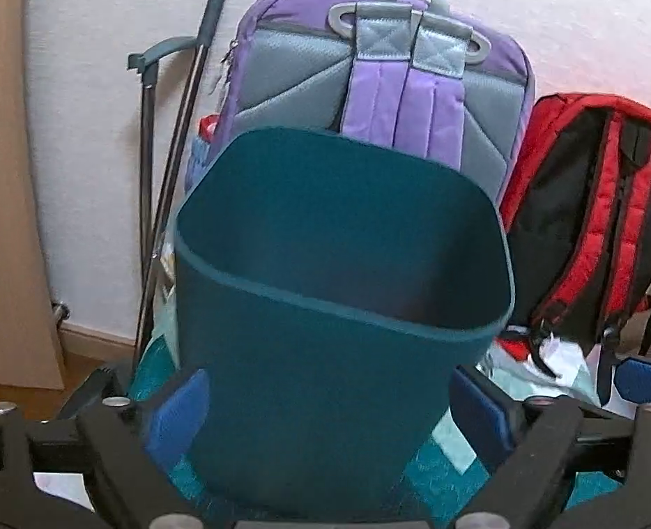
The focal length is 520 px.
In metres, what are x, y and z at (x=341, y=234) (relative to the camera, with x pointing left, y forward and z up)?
(-0.015, 0.493, 0.028)

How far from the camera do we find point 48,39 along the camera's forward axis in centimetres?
59.7

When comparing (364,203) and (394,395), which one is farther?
(364,203)

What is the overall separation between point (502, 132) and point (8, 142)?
1.989 ft

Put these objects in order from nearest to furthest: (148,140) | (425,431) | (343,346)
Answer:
(343,346)
(425,431)
(148,140)

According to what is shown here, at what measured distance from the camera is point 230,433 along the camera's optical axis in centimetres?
37.7

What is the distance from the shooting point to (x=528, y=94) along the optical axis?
470 mm

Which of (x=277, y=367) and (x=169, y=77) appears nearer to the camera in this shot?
(x=277, y=367)

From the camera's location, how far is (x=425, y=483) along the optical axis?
19.94 inches

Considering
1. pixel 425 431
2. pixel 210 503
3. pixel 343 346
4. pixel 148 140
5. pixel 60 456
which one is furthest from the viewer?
pixel 148 140

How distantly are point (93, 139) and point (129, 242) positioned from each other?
0.18 metres

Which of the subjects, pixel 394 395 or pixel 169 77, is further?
pixel 169 77

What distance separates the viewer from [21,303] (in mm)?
760

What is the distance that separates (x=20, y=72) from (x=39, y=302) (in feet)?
1.25

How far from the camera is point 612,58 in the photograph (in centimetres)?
57.5

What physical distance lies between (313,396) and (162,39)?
1.667 ft

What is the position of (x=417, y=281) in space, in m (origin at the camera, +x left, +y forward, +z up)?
(-0.088, 0.499, -0.017)

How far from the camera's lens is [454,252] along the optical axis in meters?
0.45

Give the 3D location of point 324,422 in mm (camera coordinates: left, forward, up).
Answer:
(1, 341, -106)

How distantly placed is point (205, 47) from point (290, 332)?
44.1 cm

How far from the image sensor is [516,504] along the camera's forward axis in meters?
0.06

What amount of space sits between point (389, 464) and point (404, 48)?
350mm

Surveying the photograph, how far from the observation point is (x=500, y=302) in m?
0.32
